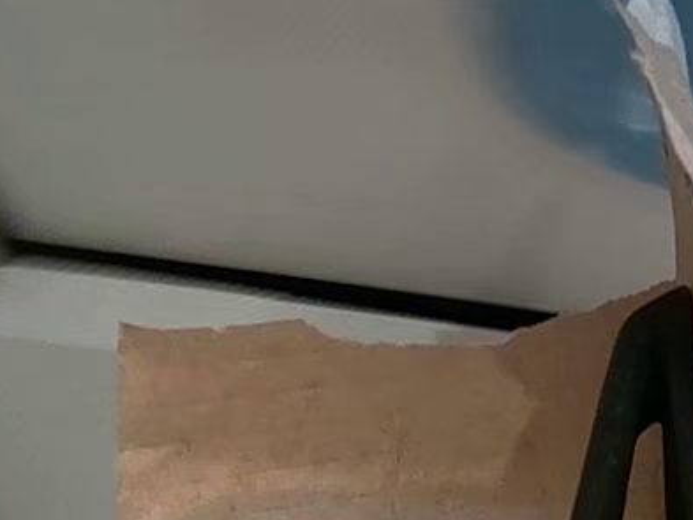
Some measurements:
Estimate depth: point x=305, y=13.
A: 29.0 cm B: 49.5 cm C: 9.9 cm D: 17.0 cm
D
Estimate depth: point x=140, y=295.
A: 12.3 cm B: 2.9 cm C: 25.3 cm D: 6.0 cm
C
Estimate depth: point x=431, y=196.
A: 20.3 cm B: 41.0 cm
A
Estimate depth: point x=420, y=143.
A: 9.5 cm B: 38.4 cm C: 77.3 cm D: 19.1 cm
D
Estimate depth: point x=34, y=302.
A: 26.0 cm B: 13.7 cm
A
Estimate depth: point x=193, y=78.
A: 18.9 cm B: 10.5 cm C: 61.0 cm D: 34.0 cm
A
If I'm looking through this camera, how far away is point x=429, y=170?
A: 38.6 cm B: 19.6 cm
B
